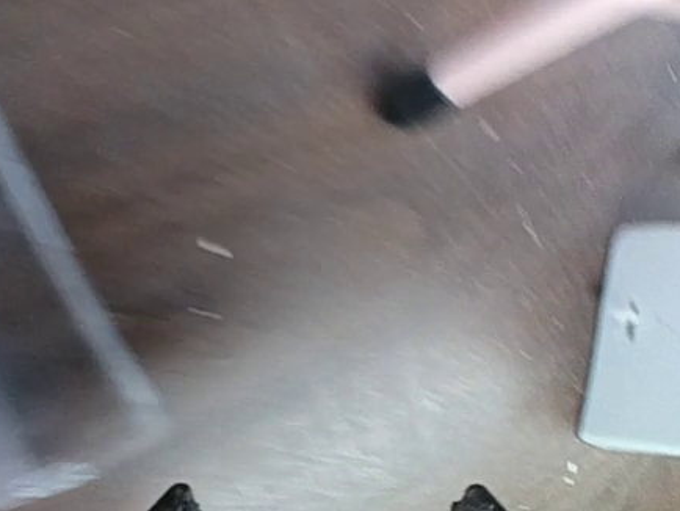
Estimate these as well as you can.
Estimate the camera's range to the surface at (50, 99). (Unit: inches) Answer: Depth: 5.9 in.
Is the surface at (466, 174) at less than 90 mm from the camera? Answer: nope
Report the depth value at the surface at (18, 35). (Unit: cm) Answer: It's roughly 14.5 cm from the lens.
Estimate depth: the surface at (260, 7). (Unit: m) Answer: I'd estimate 0.176 m.
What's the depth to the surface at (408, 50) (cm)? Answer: It's roughly 19.7 cm from the lens.
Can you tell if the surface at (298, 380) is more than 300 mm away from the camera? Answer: nope
